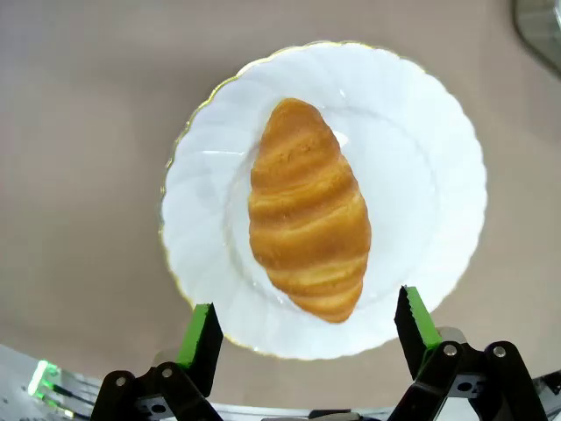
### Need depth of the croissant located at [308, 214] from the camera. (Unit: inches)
6.2 in.

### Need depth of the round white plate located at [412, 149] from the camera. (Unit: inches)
7.3 in.

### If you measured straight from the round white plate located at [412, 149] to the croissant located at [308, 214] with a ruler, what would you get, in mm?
86 mm.

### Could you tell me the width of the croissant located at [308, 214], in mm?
64 mm.

